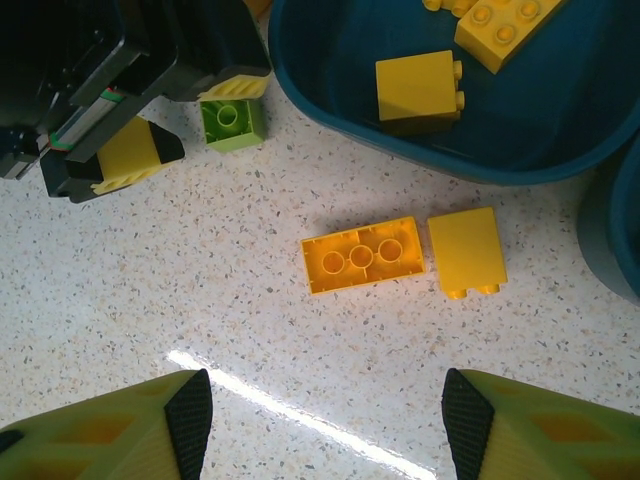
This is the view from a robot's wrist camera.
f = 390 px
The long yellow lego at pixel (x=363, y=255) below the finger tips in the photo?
no
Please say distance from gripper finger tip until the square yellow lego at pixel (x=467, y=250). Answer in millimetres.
126 mm
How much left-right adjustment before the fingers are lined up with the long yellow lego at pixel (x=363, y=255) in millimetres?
right by 21 mm
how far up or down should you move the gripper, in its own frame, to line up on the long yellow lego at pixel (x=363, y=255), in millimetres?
down by 29 mm
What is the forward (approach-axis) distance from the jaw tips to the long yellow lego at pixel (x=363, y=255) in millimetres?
122 mm
